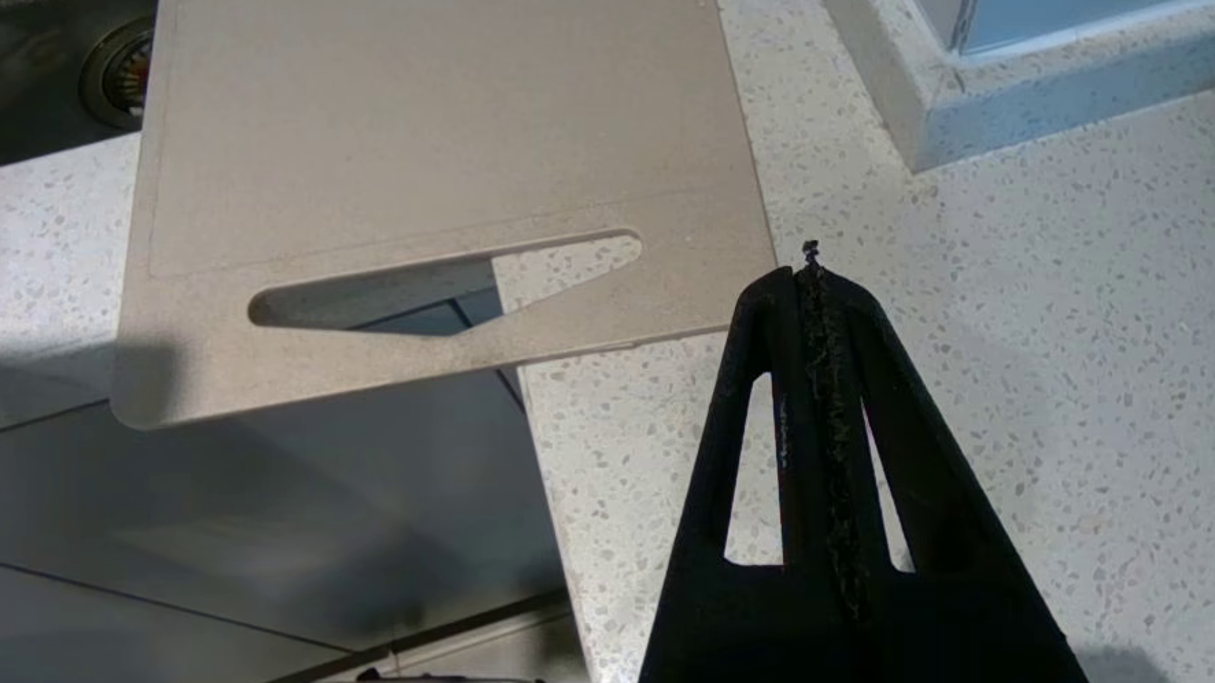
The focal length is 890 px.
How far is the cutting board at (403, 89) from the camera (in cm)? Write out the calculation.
Real size ≈ 24.5 cm
Endpoints: (144, 134), (721, 35)
Size in pixels = √((721 − 144)² + (134 − 35)²) = 585 px
Depth = focal length × real size / size in pixels = 890 × 24.5 / 585 = 37.3 cm
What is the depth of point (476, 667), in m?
1.123
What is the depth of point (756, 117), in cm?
35.9
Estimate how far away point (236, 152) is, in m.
0.361
